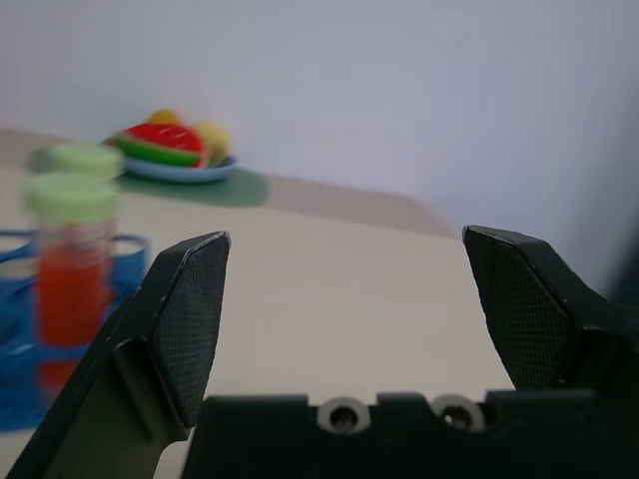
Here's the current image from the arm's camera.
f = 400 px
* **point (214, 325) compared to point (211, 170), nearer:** Point (214, 325)
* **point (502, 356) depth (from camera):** 8 centimetres
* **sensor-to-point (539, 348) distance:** 7 centimetres
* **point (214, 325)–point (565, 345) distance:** 7 centimetres
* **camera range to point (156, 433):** 7 centimetres
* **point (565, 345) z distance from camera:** 6 centimetres
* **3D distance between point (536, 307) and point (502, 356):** 2 centimetres
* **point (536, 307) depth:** 7 centimetres
